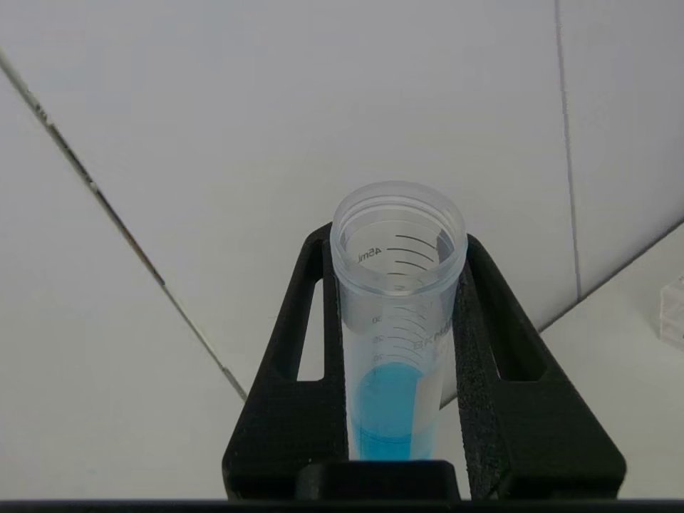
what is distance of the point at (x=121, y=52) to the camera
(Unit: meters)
0.269 m.

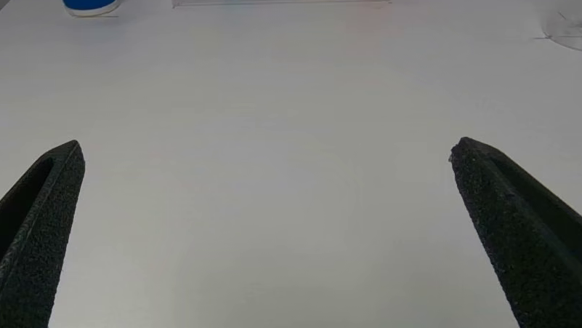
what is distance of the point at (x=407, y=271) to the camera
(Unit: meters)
0.258 m.

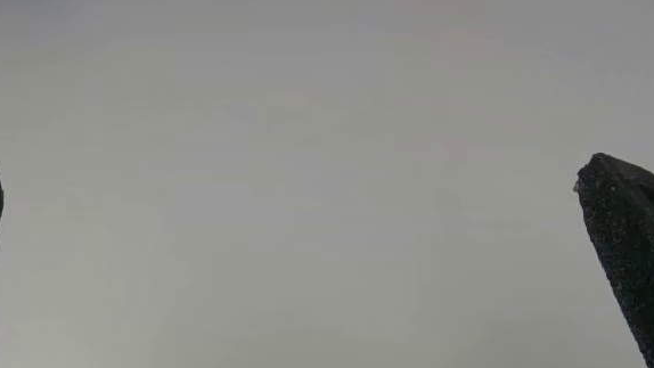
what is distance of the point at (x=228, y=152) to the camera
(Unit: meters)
0.339 m.

